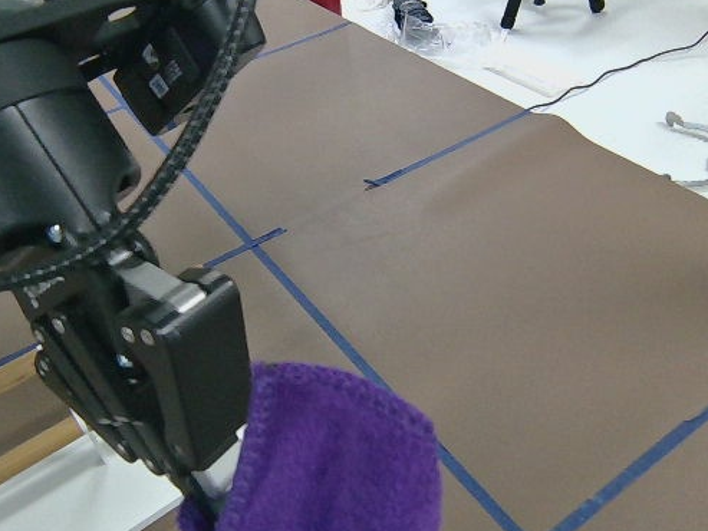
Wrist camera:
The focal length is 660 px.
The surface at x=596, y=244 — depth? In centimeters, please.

Around 65.8 cm.

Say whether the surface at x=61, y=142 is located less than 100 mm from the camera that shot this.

No.

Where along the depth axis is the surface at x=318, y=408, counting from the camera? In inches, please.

Around 7.2 in.

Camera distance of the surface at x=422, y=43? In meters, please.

About 1.234 m from the camera.

